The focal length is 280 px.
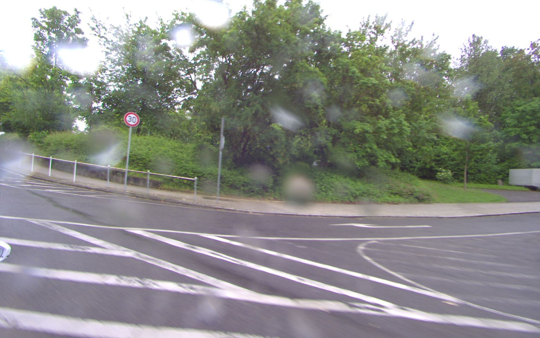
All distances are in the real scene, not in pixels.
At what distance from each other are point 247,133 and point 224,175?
8.62 ft

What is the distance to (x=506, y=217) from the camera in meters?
16.4

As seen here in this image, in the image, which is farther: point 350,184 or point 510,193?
point 510,193

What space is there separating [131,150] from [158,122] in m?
5.92

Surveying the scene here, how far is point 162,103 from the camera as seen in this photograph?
21376 mm

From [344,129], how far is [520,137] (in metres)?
35.4

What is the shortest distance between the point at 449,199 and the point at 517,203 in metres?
6.21

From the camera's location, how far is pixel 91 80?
65.4 ft

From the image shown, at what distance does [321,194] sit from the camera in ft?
60.3

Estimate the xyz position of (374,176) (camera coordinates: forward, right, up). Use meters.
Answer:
(22.85, 8.49, -0.02)

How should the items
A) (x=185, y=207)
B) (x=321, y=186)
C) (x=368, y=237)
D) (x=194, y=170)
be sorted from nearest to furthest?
(x=368, y=237)
(x=185, y=207)
(x=194, y=170)
(x=321, y=186)

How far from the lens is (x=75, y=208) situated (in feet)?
25.4

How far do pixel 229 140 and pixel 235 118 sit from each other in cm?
151

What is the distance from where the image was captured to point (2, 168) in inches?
654

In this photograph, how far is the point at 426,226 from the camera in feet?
37.6

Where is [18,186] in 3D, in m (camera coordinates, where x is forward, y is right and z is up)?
(10.59, -9.66, -0.38)

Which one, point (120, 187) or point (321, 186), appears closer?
point (120, 187)

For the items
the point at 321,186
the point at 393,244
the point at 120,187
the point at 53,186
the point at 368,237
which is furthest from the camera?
the point at 321,186

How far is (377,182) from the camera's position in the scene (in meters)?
22.2

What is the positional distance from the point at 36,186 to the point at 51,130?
15882mm

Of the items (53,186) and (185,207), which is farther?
(53,186)

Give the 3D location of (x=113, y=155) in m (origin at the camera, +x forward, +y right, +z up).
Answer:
(16.16, -9.19, 1.19)

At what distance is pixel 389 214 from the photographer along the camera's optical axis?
45.5 feet
